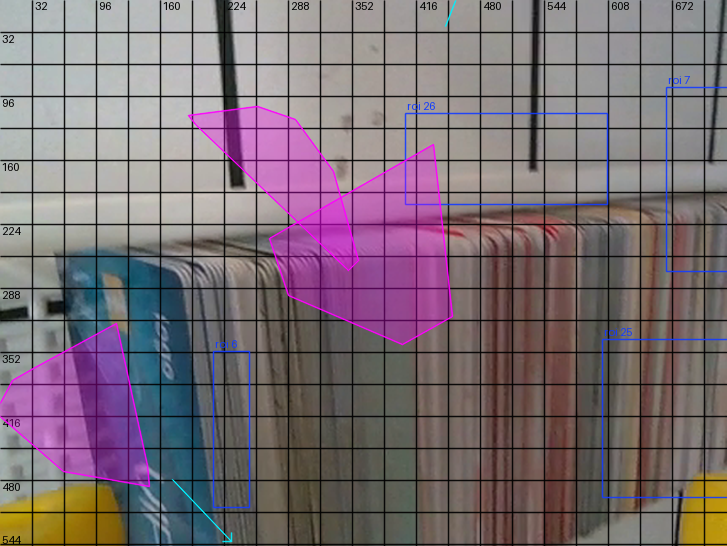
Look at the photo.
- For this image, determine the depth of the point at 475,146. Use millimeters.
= 201
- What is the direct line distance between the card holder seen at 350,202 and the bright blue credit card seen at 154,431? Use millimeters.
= 57
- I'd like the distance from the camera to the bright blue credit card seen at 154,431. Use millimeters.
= 123
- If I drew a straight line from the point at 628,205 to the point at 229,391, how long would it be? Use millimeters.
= 117
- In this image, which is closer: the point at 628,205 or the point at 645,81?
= point at 628,205
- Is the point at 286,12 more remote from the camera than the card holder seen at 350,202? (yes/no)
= Yes
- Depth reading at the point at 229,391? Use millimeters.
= 111
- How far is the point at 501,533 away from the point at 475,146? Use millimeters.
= 109
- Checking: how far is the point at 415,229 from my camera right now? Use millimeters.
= 138
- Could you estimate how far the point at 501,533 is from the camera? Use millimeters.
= 154
